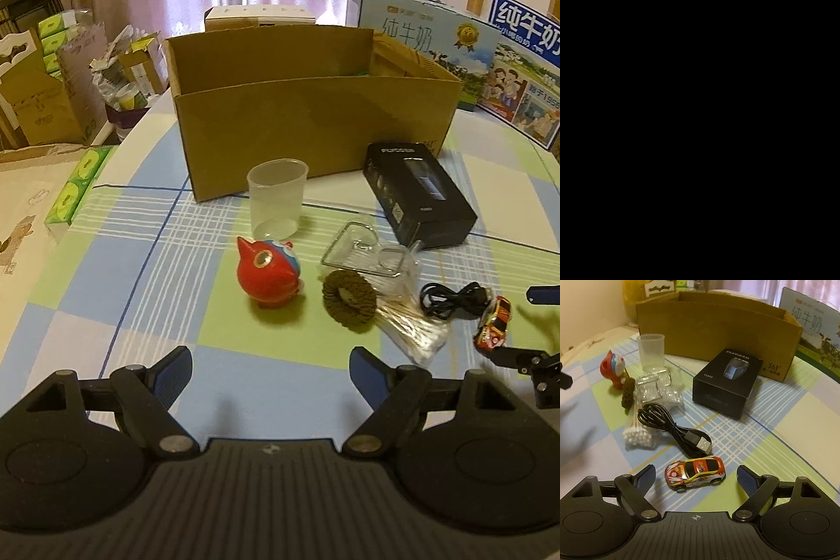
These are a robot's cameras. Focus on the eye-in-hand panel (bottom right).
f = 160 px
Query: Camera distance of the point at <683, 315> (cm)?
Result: 26.2 centimetres.
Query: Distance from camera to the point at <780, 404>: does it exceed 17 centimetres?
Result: Yep.
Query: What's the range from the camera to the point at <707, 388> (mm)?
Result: 220 millimetres.
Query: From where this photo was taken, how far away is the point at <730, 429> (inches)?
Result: 8.8 inches.
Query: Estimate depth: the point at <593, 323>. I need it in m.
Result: 1.109 metres.
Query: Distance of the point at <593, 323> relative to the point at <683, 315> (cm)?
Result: 153.3 centimetres.
